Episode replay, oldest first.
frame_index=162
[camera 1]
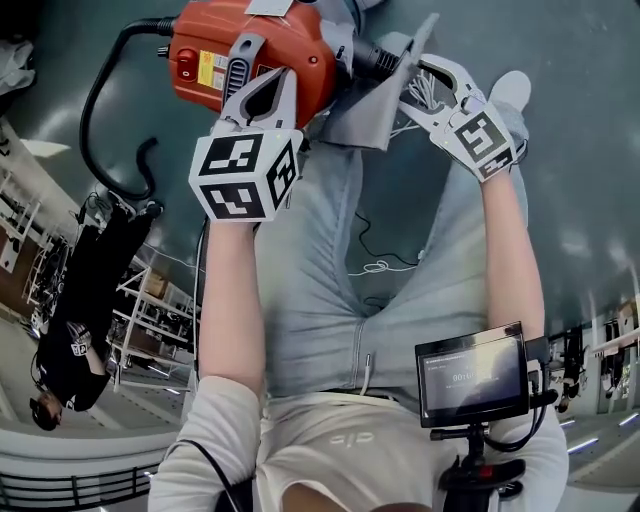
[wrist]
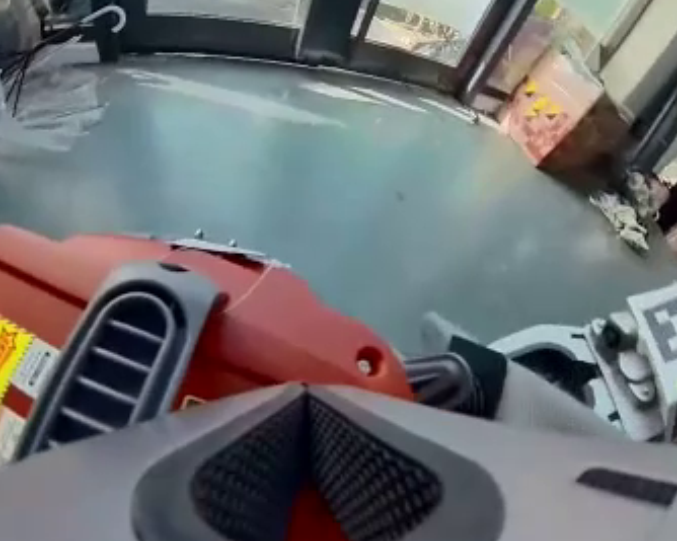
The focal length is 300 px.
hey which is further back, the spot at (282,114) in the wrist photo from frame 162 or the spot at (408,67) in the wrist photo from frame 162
The spot at (408,67) in the wrist photo from frame 162.

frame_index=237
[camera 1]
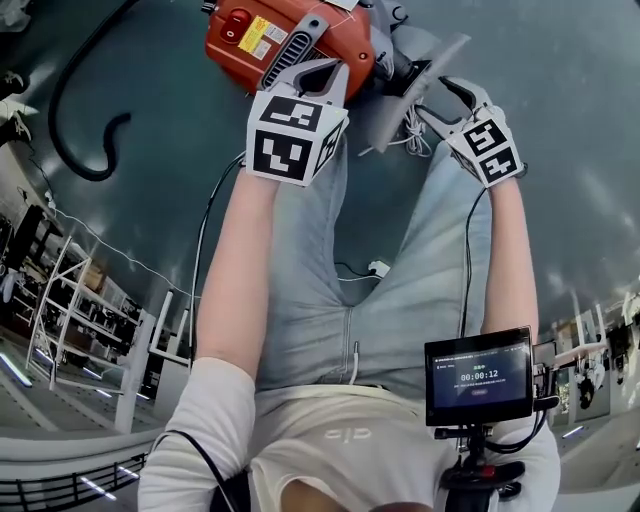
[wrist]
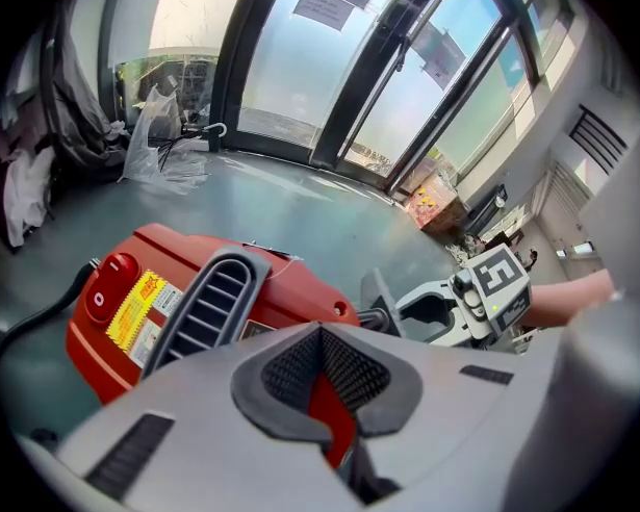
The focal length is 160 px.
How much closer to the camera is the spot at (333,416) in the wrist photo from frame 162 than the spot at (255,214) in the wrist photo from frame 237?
51.9 centimetres.

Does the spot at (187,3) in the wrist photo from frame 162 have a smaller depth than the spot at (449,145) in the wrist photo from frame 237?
Yes.

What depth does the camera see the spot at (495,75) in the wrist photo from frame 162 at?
121.6 centimetres.

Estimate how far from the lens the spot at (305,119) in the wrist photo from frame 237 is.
82.4 centimetres.

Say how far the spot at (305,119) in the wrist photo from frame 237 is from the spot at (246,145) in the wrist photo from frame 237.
43.1 centimetres.

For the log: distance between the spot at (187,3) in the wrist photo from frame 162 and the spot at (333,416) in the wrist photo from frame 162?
121.2 centimetres.

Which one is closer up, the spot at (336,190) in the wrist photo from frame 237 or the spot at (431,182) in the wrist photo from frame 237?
The spot at (336,190) in the wrist photo from frame 237.

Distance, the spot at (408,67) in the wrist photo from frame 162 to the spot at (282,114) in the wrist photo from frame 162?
71.3 centimetres.

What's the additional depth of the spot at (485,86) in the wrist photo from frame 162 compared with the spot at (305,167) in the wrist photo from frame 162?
54.9 centimetres.

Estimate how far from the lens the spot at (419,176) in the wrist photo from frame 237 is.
126.7 centimetres.

